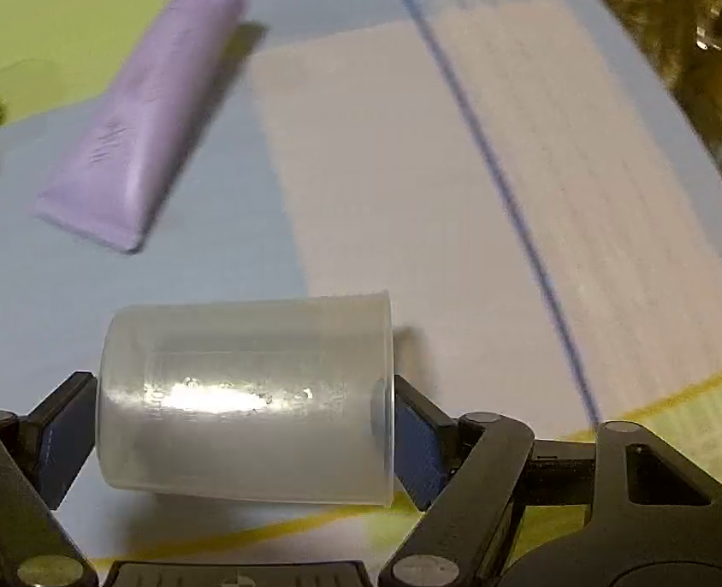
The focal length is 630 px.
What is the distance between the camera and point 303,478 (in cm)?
12.9

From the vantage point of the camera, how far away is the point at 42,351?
0.187 m

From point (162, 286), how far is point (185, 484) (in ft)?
0.277

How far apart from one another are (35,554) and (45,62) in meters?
0.242

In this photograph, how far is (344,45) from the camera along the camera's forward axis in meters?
0.241

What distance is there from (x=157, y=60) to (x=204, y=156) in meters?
0.039

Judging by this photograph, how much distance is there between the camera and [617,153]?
22.4cm

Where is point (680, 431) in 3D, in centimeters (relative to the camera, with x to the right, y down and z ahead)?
(10.3, 4.5, 18.3)

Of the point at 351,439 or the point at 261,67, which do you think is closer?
the point at 351,439

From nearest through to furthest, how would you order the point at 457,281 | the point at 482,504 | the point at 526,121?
the point at 482,504 < the point at 457,281 < the point at 526,121

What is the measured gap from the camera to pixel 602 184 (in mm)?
218

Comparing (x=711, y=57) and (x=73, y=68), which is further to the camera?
(x=711, y=57)

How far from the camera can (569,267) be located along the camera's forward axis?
0.205m

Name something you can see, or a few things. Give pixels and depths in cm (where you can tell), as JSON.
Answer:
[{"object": "checked tablecloth", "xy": [411, 121], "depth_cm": 22.6}, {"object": "clear plastic cup", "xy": [248, 395]}]

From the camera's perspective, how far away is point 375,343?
0.133 meters

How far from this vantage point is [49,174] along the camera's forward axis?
214 mm

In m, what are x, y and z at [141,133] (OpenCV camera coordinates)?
(-0.073, -0.054, 0.202)

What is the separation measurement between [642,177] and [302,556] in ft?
0.569
